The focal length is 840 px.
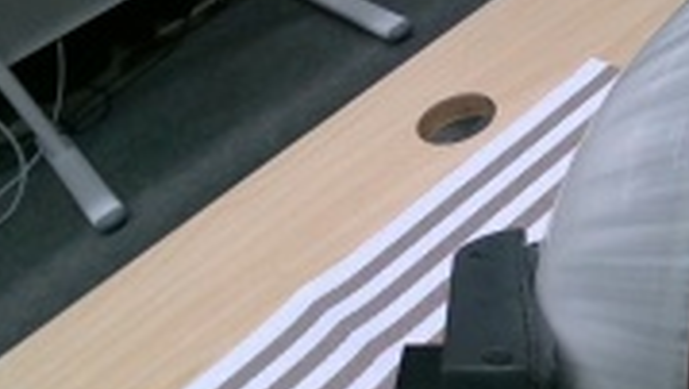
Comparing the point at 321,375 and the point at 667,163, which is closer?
the point at 667,163

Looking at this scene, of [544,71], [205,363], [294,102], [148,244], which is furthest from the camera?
[294,102]

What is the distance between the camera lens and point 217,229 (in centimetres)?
51.8

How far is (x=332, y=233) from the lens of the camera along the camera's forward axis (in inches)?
18.61

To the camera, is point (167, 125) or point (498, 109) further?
point (167, 125)

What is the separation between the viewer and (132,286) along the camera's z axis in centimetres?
50.5

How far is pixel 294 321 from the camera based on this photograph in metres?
0.427

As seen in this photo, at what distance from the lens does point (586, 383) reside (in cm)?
7.5

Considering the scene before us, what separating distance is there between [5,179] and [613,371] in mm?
2233

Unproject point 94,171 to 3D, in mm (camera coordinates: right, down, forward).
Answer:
(-556, -47, 2048)

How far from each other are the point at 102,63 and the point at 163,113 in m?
0.299

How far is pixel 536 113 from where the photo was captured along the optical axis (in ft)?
1.587

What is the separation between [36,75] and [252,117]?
52.1cm

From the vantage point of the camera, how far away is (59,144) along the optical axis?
6.692 ft

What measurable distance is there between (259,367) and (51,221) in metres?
1.626

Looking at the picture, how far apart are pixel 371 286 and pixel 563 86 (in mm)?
176

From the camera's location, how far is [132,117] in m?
2.194

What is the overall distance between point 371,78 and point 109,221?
0.633m

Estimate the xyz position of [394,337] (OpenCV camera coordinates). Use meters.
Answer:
(0.024, 0.067, 0.391)

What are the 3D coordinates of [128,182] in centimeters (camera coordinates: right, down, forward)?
(-46.1, -2.1, 195.9)

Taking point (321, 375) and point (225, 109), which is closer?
point (321, 375)

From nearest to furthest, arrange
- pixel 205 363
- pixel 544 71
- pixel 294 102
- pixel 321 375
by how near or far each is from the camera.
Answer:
pixel 321 375 → pixel 205 363 → pixel 544 71 → pixel 294 102

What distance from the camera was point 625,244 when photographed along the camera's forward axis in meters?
0.073
